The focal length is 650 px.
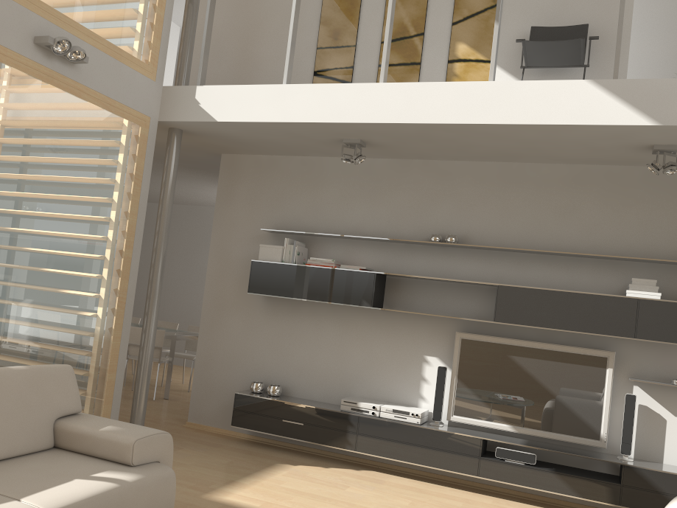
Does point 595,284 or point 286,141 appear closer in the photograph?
point 595,284

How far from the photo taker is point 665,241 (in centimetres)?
501

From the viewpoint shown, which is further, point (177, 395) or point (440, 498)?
point (177, 395)

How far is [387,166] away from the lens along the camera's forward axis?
5885 mm

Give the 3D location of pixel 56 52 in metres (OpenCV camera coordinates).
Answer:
(-1.86, -1.33, 4.32)

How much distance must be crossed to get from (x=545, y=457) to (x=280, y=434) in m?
2.20

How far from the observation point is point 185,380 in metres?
9.34

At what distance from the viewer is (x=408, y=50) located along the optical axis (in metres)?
5.92

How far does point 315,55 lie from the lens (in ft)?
20.6

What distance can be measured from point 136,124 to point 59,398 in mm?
2507

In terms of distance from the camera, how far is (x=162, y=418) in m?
6.56

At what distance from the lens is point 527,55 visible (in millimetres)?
5167

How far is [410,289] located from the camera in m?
5.69

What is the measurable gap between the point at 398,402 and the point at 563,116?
8.90ft

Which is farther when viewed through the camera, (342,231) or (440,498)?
(342,231)

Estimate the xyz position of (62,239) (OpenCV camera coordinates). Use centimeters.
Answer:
(-195, -10, 461)

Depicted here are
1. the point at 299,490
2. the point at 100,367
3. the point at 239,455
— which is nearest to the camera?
the point at 299,490

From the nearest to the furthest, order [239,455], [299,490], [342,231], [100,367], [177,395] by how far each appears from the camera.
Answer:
[299,490] < [100,367] < [239,455] < [342,231] < [177,395]

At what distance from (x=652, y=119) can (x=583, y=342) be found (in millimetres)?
1852

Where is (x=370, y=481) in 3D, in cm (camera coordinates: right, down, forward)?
(26, 179, 512)

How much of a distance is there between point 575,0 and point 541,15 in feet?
0.93

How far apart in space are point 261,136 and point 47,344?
2389 mm

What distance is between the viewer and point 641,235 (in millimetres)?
5076
